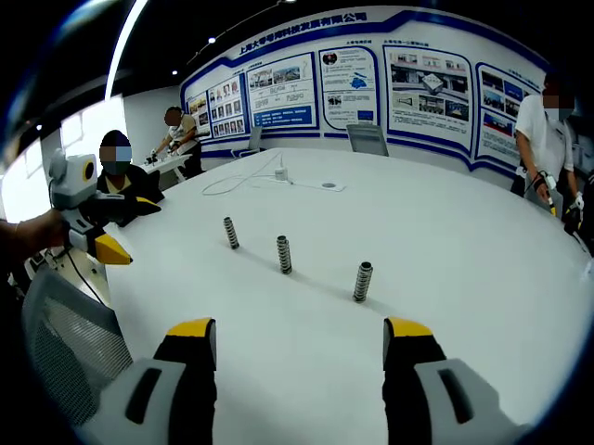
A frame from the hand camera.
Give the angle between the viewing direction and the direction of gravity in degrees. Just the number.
60
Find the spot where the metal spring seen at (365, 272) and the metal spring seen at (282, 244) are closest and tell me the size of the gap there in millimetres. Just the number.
94
